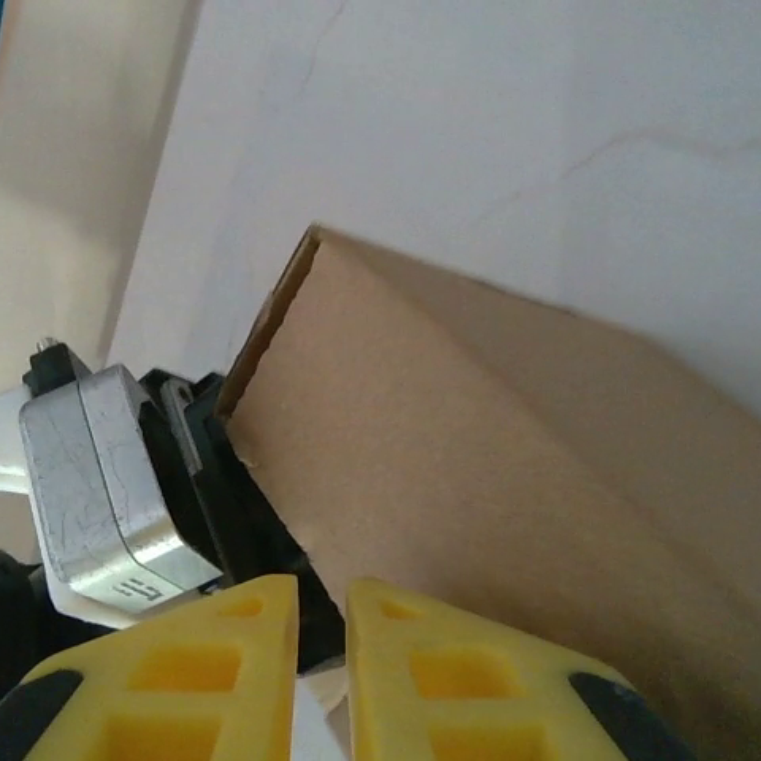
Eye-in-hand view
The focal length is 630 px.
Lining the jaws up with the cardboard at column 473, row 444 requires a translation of 0.025m to the right and 0.016m up.
